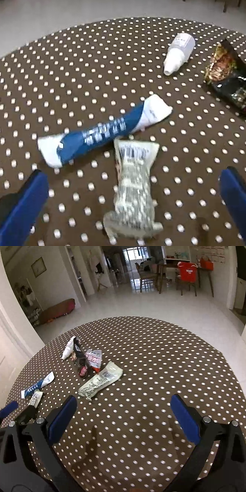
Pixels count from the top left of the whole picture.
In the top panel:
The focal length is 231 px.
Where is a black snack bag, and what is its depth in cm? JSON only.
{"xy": [241, 86], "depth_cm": 18.9}
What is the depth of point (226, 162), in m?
0.160
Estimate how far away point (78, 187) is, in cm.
13.9
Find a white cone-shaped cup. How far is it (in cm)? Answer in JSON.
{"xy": [177, 53], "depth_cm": 22.4}
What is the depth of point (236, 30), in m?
2.084
